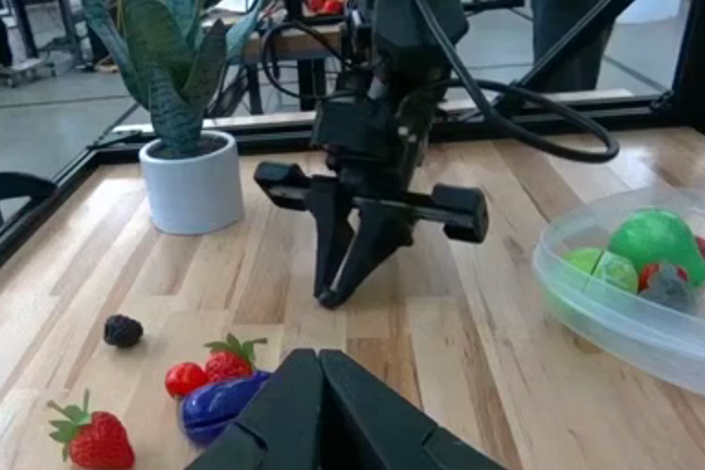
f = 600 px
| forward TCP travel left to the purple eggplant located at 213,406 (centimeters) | 19.1 |
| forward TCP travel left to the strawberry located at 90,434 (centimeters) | 17.1 |
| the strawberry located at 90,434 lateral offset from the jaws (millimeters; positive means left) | 108 |
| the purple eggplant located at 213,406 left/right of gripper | left |
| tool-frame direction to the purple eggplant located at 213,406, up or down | down |
